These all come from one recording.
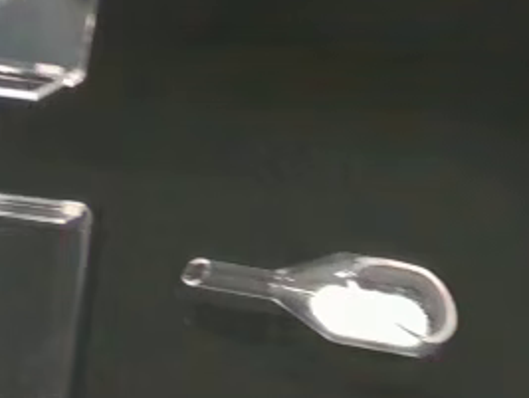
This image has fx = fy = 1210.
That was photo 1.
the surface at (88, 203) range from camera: 502 millimetres.
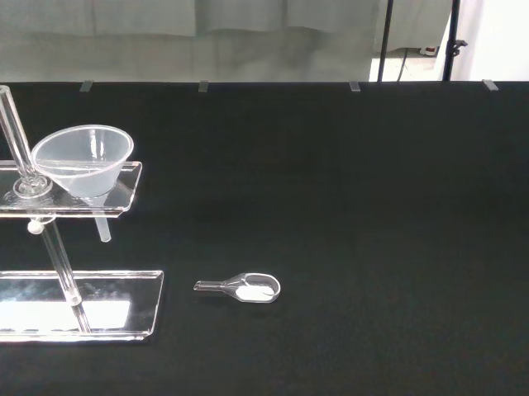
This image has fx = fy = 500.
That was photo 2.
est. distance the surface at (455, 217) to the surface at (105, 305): 500 millimetres.
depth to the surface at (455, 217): 745 millimetres.
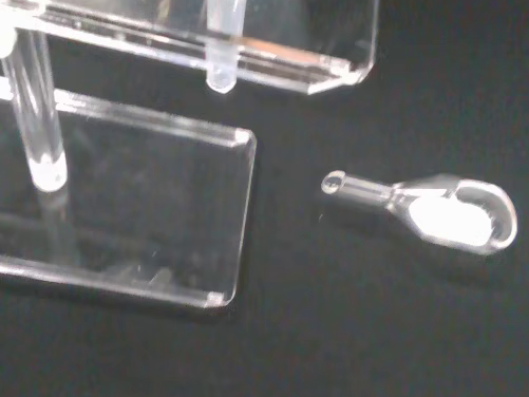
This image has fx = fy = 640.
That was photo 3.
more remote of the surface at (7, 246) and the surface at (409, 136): The surface at (409, 136).
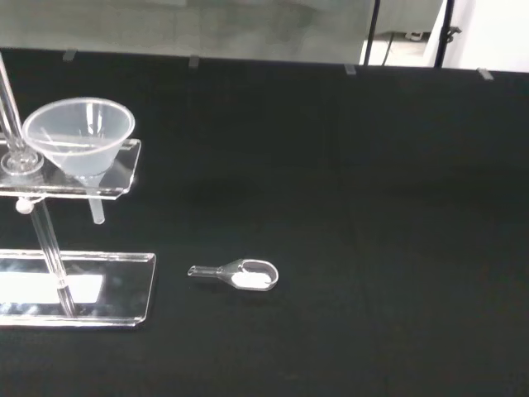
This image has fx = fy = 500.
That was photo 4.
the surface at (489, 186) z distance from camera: 778 millimetres.
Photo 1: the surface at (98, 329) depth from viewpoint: 468 millimetres.
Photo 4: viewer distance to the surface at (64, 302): 558 millimetres.
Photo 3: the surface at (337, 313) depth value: 329 millimetres.
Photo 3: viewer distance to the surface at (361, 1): 164 millimetres.
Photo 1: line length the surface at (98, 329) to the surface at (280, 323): 72 millimetres.
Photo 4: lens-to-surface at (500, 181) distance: 790 millimetres.
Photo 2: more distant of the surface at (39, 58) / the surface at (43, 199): The surface at (39, 58).
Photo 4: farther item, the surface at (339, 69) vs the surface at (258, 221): The surface at (339, 69).
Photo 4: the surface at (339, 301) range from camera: 592 millimetres.
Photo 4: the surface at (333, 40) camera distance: 1375 millimetres.
